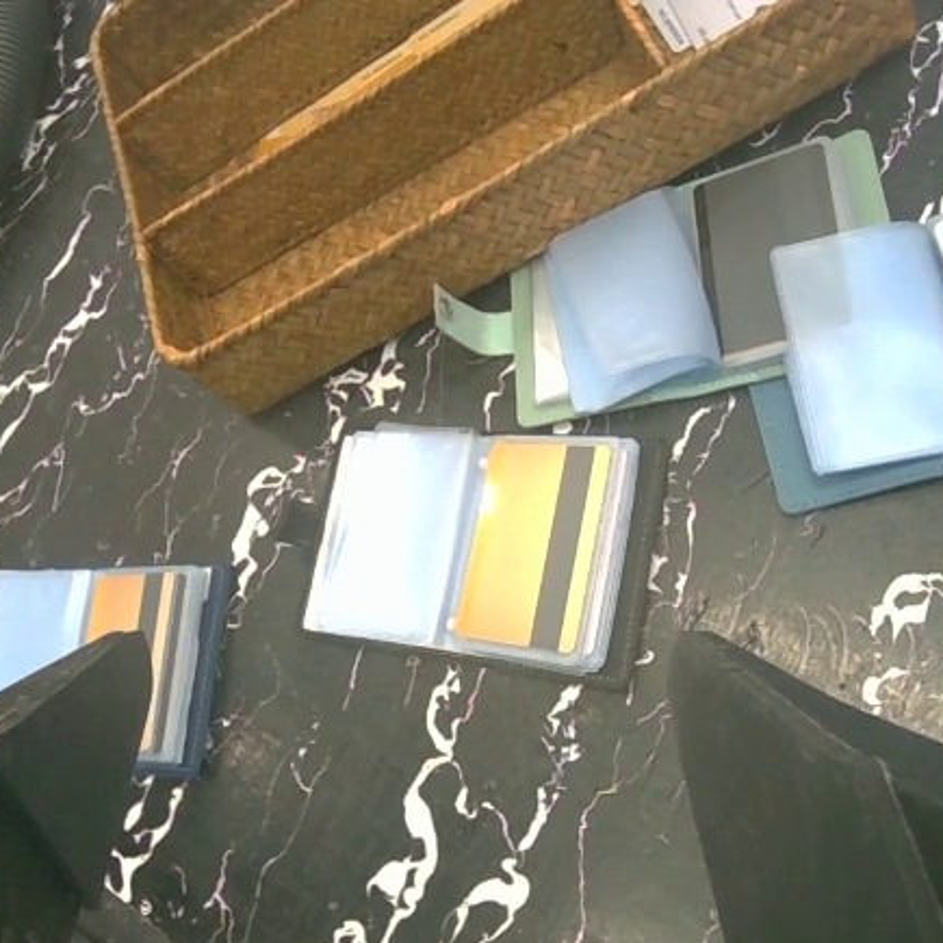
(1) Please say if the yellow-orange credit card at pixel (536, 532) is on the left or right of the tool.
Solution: Going by the photo, right.
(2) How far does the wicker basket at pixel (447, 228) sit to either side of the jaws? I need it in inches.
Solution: Roughly 0.7in to the right for the wicker basket at pixel (447, 228).
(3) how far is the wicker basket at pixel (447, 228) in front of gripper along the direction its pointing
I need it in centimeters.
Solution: I'd say 27.4cm.
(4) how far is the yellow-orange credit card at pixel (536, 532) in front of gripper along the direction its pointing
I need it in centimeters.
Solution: Around 16.7cm to go.
